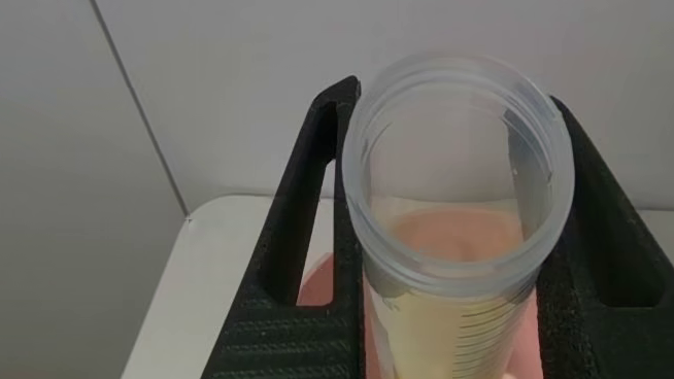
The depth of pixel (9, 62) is 37.1 cm.
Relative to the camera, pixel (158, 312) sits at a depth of 39.9 cm.
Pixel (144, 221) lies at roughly 47.7 cm from the camera.
